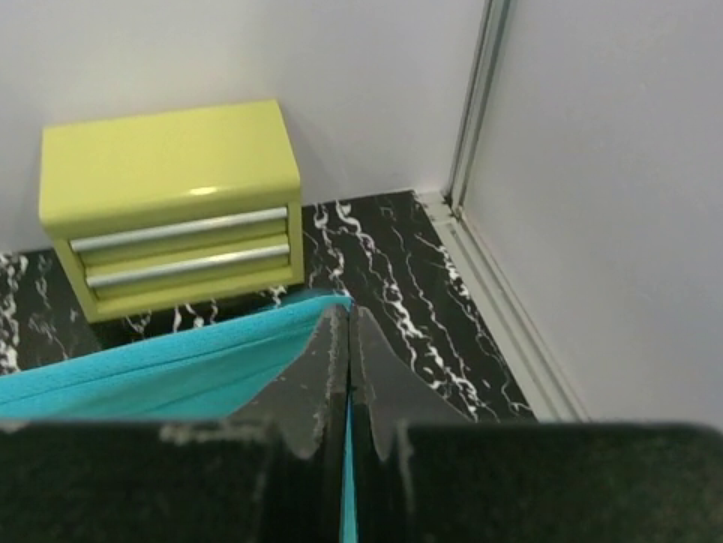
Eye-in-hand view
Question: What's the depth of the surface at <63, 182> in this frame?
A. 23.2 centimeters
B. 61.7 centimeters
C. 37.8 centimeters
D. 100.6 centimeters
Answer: B.

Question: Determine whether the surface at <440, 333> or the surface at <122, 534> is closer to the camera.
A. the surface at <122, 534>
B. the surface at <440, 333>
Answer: A.

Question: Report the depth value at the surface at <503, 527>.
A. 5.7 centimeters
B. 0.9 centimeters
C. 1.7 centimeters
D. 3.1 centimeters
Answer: D.

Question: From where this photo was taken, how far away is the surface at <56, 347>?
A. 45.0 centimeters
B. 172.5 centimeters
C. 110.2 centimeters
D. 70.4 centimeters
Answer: D.

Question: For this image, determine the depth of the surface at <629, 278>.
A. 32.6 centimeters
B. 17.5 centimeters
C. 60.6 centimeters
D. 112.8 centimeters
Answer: C.

